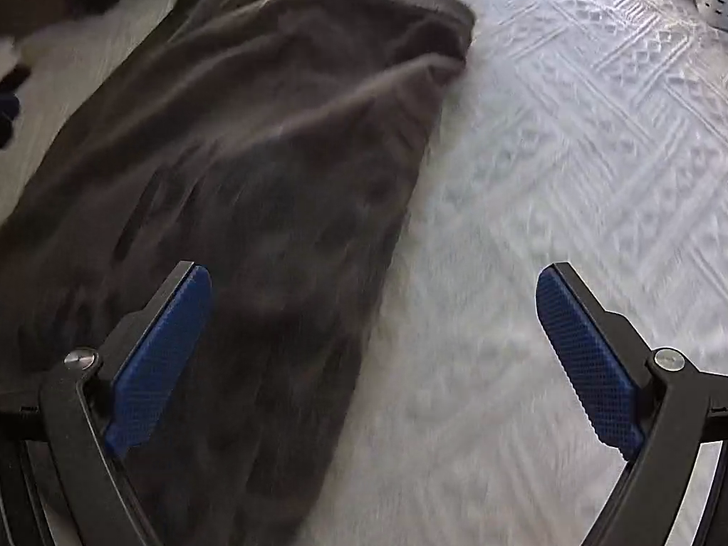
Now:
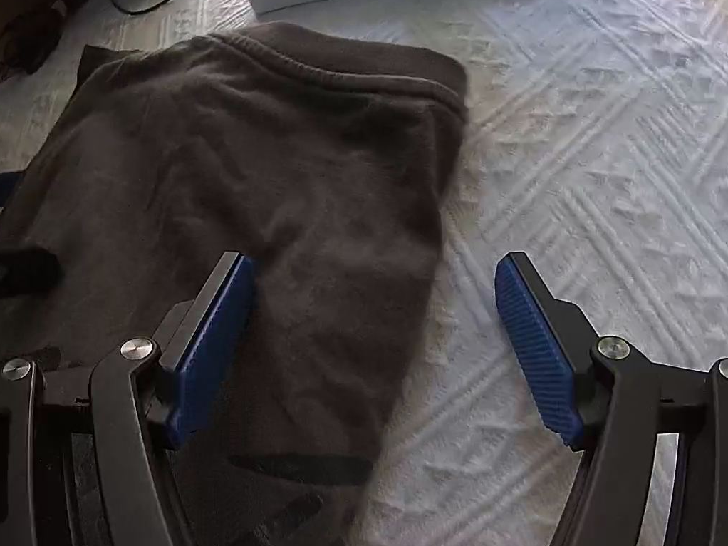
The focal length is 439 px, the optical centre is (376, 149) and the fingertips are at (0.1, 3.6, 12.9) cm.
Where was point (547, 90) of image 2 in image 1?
[509, 26]
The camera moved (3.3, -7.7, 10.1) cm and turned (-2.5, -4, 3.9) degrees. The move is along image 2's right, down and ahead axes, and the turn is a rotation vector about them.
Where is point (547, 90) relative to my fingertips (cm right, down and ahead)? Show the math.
Match in image 1: (509, 26)
Lens distortion: too large to triangulate
Estimated depth ≈ 16.5 cm
Right of the camera ≈ 6.8 cm
Down from the camera ≈ -2.3 cm
Offset = (right, down, depth) - fingertips = (6.8, -2.3, 16.5) - (0.1, 3.6, 12.9) = (6.7, -5.9, 3.6) cm
Between the fingers? no
